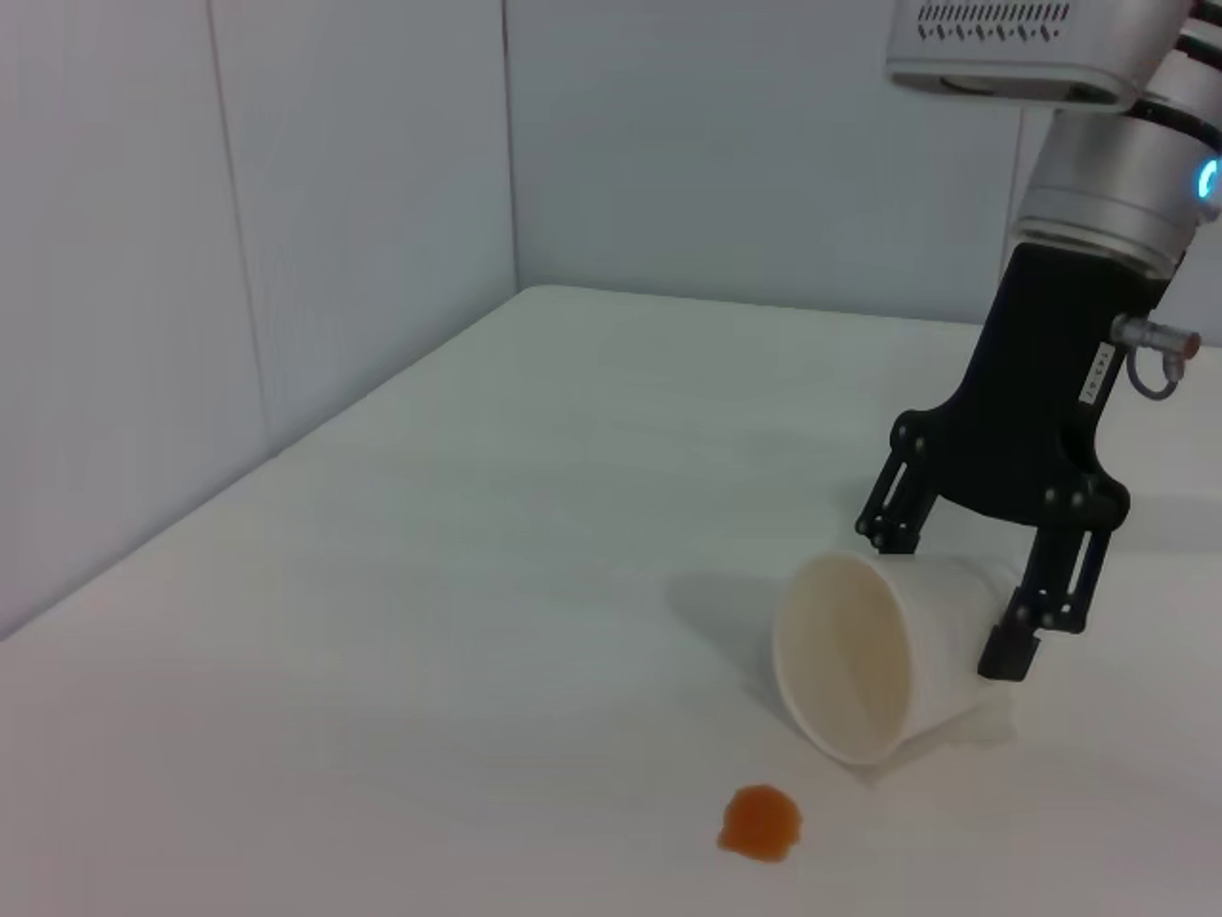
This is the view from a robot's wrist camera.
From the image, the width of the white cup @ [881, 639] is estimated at 7.1 centimetres.
